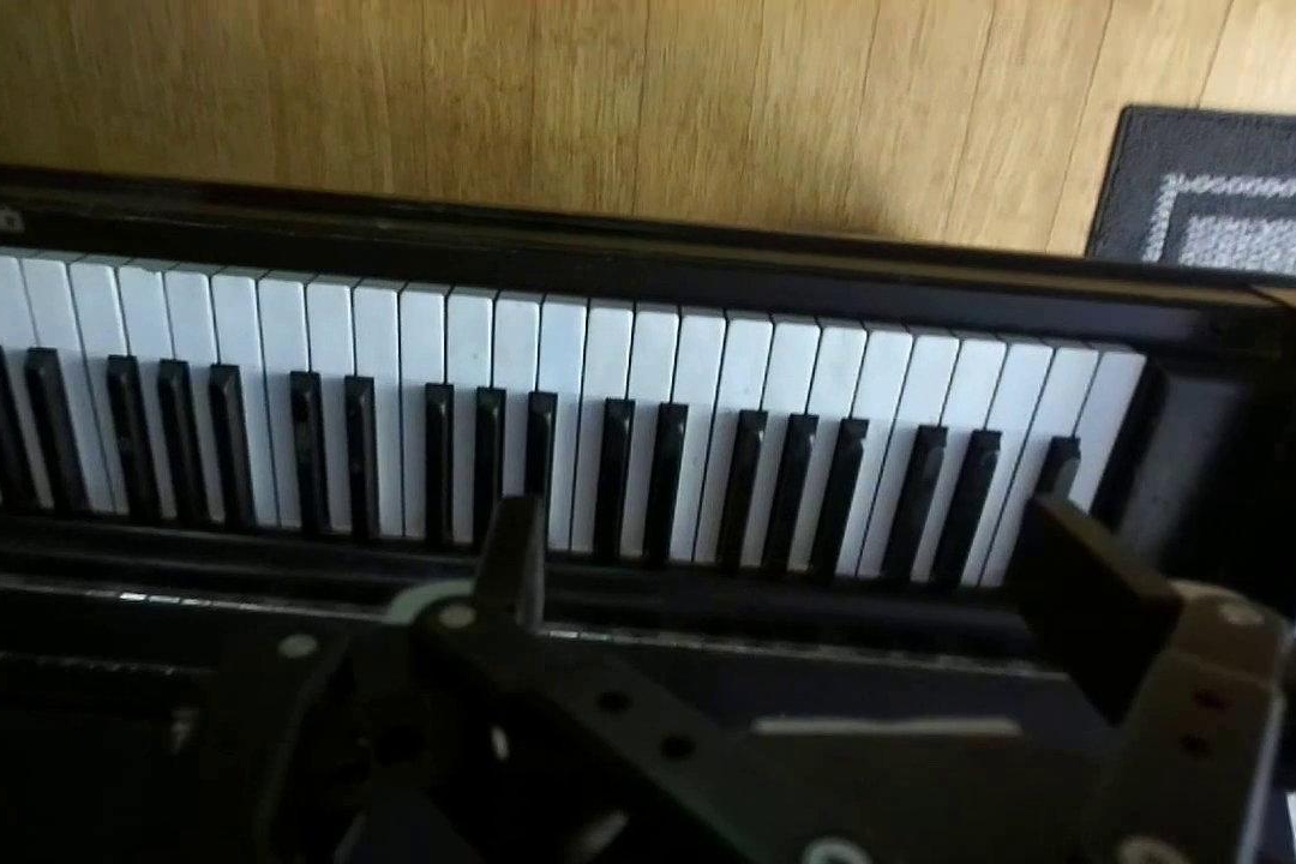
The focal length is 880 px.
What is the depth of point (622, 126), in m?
1.104
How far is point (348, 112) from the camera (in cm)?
113.0
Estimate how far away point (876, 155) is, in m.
1.098
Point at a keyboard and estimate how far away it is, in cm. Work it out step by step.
Position in the image: (147, 355)
Opposite edges: (571, 564), (601, 220)
Size in the image = √((601 - 571)² + (564 - 220)²) = 345 px
Real size ≈ 19.2 cm
Depth = focal length · real size / size in the image = 880 · 19.2 / 345 = 49.0 cm
